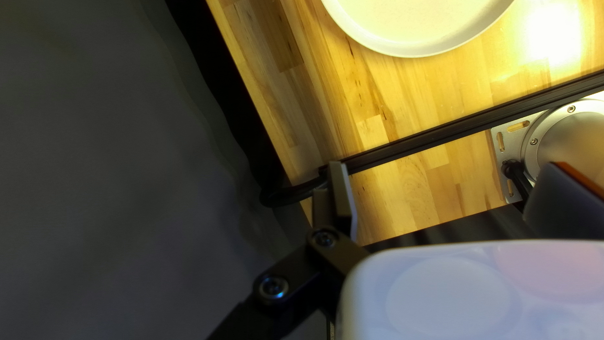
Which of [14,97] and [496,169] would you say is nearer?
[14,97]

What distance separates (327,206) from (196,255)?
0.352 meters

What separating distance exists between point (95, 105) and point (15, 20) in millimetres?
96

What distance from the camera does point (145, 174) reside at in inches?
15.78

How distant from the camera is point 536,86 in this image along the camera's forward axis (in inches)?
16.81

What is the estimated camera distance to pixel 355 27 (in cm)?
40.7

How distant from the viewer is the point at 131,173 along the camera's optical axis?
1.258 feet

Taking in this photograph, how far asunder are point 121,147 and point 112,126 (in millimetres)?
25

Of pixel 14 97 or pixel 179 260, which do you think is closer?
pixel 14 97

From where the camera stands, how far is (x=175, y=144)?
46.1 centimetres

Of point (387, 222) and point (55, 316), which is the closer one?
point (55, 316)

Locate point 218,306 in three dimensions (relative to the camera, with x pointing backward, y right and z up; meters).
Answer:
(-0.438, -0.109, -0.171)

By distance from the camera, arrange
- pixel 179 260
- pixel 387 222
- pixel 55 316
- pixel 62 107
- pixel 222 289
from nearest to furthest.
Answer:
pixel 55 316 < pixel 62 107 < pixel 179 260 < pixel 222 289 < pixel 387 222

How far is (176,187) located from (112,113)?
0.115 metres

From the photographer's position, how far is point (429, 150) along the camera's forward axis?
469 mm

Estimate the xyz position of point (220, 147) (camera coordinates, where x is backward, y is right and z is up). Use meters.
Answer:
(-0.544, -0.133, 0.047)

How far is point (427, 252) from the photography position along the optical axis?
0.253 ft

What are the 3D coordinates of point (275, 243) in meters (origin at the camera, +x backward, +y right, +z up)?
(-0.601, -0.048, -0.121)

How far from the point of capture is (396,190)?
0.499m

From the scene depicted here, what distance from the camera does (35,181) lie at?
291 millimetres

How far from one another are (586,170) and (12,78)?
0.569m

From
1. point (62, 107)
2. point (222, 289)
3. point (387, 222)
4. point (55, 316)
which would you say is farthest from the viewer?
point (387, 222)

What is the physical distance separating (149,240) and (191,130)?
0.183 metres
